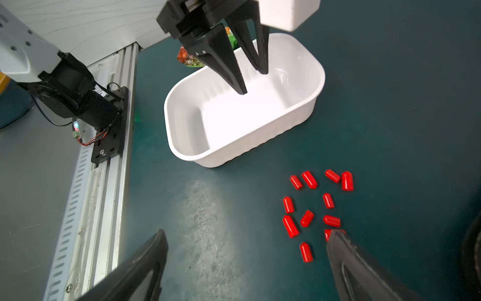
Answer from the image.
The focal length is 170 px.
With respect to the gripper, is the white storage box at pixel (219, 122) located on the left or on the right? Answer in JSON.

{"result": "left"}

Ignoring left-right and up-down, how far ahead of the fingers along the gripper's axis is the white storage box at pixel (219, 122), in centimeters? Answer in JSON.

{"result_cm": 25.9}

